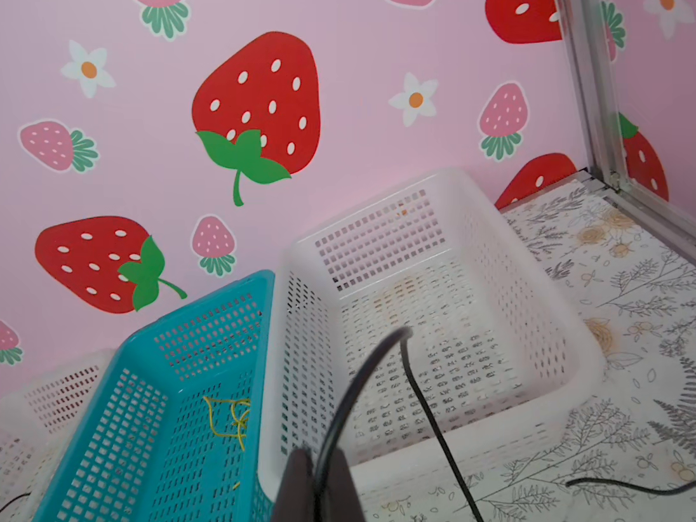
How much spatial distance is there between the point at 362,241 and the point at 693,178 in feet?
1.221

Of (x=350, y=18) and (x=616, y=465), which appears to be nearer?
(x=616, y=465)

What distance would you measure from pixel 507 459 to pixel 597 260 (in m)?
0.239

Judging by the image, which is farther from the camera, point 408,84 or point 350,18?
point 408,84

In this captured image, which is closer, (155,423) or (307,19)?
(307,19)

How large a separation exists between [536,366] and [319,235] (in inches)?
12.00

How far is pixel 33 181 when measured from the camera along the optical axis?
0.556 m

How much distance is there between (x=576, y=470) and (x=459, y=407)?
0.102 metres

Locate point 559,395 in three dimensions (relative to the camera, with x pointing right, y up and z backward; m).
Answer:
(0.131, -0.078, -0.284)

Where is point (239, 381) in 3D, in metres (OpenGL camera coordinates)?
(-0.153, -0.155, -0.592)

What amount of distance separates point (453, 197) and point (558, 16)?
9.43 inches

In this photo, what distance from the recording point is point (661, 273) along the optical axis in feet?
1.439

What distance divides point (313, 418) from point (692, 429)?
0.987 feet

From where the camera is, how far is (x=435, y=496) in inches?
14.99

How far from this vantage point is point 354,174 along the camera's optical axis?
1.963 ft

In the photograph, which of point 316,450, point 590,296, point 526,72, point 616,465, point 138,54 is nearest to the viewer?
point 616,465

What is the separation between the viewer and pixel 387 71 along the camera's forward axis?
0.532m

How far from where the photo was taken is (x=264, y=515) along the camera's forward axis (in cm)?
35.1

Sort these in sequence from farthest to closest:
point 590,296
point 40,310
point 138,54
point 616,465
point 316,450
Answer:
point 40,310 → point 138,54 → point 590,296 → point 316,450 → point 616,465

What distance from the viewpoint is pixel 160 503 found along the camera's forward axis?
1.656 feet

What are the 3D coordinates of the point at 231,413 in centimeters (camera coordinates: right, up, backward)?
(-15.2, -18.3, -55.5)

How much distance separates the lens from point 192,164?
56.8 cm

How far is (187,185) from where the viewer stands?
582mm
